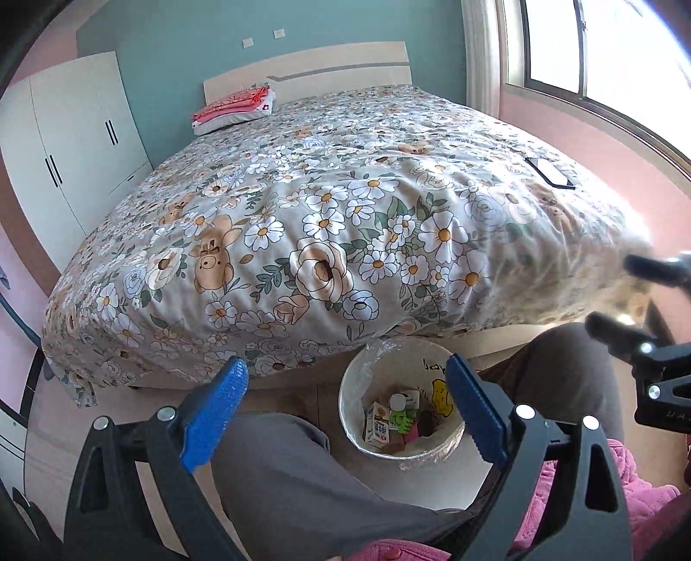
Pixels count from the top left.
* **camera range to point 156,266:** 14.5in
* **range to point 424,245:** 13.5in
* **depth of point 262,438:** 10.4in
